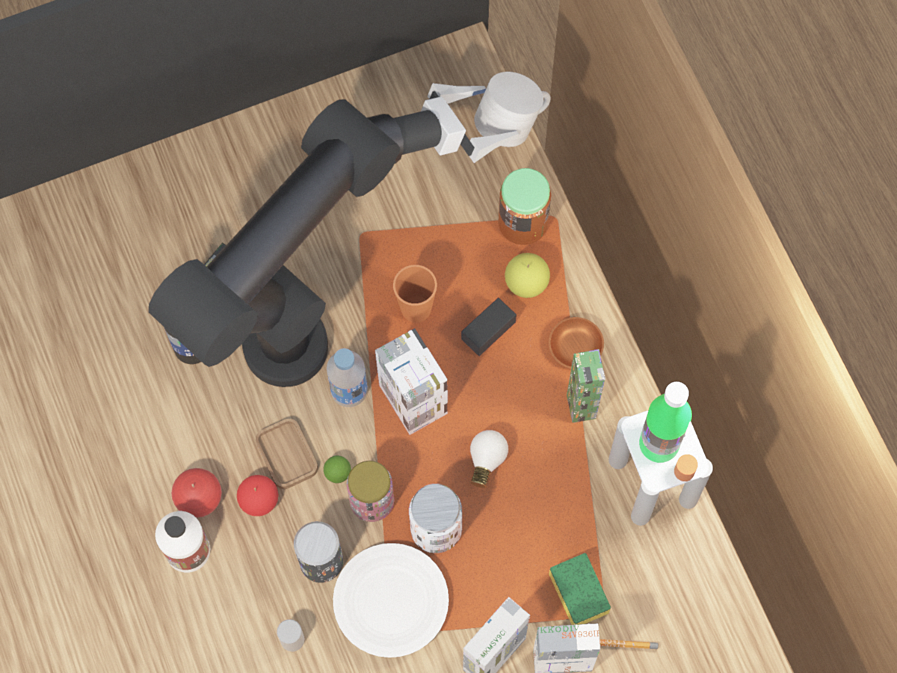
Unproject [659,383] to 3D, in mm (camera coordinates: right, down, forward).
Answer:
(404, 89, 3660)

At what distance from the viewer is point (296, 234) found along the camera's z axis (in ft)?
8.96

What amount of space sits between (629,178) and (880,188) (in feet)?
3.25

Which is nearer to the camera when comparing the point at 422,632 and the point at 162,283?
the point at 162,283

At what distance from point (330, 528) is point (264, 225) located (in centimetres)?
45.4

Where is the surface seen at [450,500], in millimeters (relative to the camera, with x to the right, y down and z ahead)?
(3, 240, 2796)

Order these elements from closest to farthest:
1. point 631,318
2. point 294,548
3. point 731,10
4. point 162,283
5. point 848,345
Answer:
point 162,283
point 294,548
point 631,318
point 848,345
point 731,10

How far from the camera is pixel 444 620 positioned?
284.5 centimetres

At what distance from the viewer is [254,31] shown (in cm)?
295.0

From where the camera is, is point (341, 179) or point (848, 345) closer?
point (341, 179)

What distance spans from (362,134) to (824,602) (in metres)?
1.08

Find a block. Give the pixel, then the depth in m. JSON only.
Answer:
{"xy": [488, 327], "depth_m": 2.984}

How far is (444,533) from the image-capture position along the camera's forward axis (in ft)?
9.18

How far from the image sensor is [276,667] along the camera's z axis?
2844 millimetres

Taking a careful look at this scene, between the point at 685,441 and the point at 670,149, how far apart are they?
19.55 inches

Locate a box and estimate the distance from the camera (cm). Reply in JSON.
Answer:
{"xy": [412, 380], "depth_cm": 282.0}

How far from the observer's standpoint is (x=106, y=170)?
10.250 ft

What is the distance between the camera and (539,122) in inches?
162.96

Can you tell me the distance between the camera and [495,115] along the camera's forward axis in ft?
9.86
